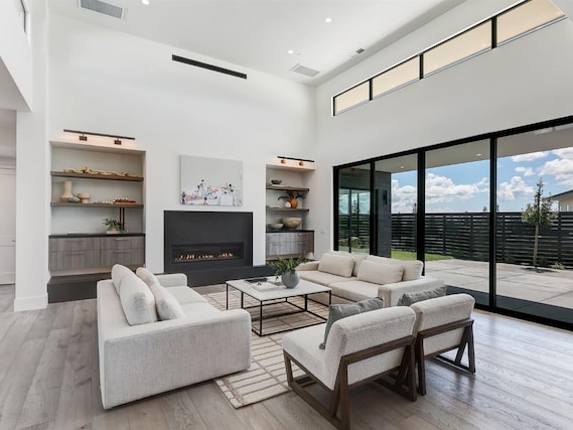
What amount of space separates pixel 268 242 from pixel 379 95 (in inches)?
157

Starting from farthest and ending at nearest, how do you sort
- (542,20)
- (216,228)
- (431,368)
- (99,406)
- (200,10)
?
(216,228) → (200,10) → (542,20) → (431,368) → (99,406)

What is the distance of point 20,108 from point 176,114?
2497 mm

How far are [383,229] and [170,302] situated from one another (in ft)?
15.9

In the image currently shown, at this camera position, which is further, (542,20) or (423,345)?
(542,20)

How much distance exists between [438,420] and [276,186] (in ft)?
19.8

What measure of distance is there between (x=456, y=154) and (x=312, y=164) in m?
3.68

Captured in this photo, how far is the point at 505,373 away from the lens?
2.74m

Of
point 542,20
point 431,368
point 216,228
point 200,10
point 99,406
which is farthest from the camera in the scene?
point 216,228

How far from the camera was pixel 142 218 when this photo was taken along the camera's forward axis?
20.6ft

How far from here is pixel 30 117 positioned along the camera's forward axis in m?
4.71

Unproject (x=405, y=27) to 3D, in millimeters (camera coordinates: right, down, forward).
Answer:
(2114, -3327, 5559)

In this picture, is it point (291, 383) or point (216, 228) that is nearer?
point (291, 383)

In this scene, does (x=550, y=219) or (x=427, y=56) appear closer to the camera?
(x=550, y=219)

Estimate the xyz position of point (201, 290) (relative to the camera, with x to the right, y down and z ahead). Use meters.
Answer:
(-1.60, 1.43, 6.01)

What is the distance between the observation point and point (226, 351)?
2668 millimetres

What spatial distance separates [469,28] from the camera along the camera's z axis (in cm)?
486

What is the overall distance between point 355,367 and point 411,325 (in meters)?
0.53

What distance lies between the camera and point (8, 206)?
21.1ft

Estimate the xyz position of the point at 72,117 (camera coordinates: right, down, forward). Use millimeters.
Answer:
(-3700, -1688, 5514)

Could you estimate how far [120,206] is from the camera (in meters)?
5.96

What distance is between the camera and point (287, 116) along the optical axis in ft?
25.5

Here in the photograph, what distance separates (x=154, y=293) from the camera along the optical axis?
2953 mm
